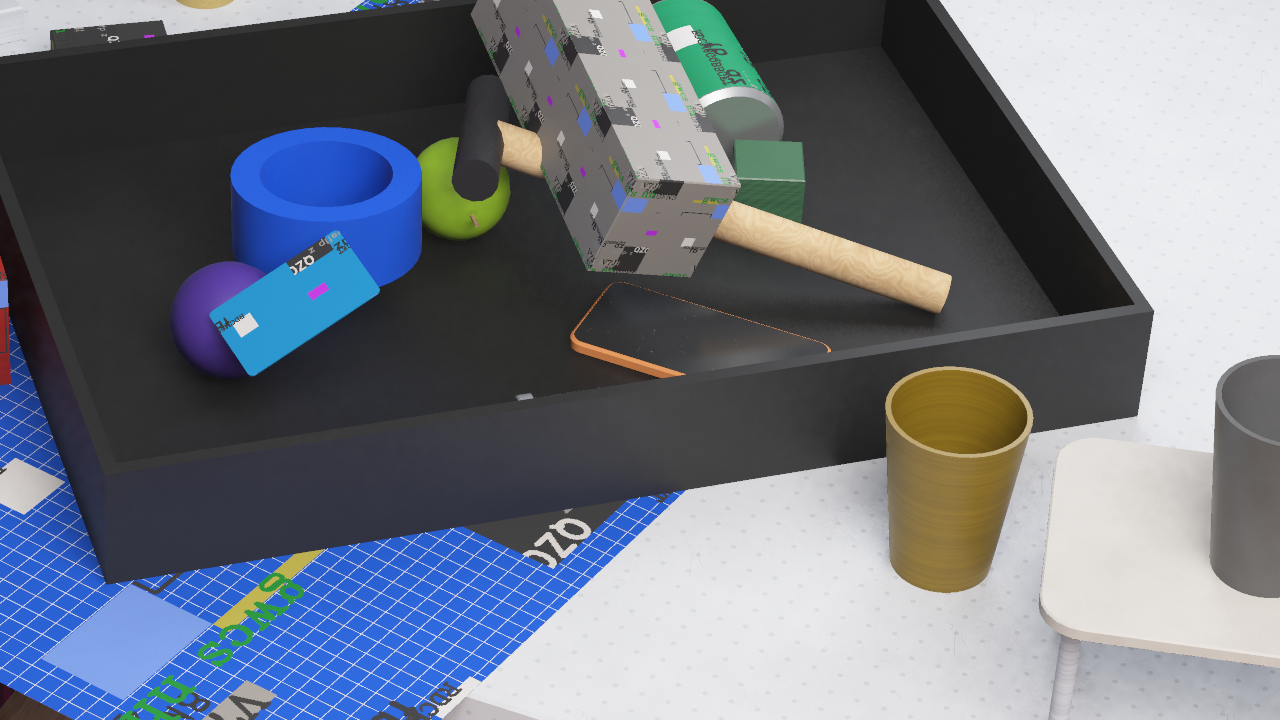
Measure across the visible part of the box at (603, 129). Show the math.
Actual span ≈ 9.5 cm
Opposite edges: (542, 157), (692, 89)
Span in the image = √((692 − 542)² + (157 − 89)²) = 165 px
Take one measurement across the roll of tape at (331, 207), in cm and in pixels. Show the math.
Actual span ≈ 10.7 cm
Opposite edges: (231, 207), (421, 207)
Span in the image = 421 − 231 = 190 px
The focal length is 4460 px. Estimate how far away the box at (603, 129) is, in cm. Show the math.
Distance from the camera = focal length × actual span ÷ span in the image = 4460 × 9.5 ÷ 165 = 256.8 cm
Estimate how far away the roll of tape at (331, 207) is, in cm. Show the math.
Distance from the camera = focal length × actual span ÷ span in the image = 4460 × 10.7 ÷ 190 = 251.2 cm
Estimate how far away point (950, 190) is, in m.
2.71
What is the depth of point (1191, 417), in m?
2.55
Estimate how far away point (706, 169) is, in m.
2.50
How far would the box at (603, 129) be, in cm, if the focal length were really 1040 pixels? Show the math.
Distance from the camera = focal length × actual span ÷ span in the image = 1040 × 9.5 ÷ 165 = 59.9 cm
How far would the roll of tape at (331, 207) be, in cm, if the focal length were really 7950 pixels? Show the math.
Distance from the camera = focal length × actual span ÷ span in the image = 7950 × 10.7 ÷ 190 = 447.7 cm
